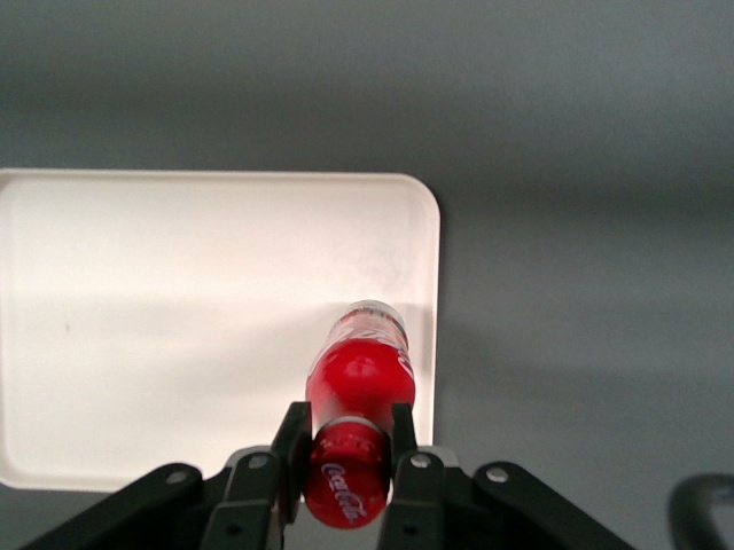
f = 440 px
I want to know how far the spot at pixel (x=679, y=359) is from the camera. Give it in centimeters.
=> 35.6 cm.
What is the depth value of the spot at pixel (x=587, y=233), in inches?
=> 13.8 in.
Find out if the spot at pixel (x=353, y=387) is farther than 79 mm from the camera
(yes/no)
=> Yes.
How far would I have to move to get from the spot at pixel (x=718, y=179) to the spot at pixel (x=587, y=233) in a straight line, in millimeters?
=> 110 mm.
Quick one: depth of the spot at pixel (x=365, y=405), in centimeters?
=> 17.2 cm.
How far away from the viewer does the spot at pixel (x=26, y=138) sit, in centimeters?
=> 35.8 cm.
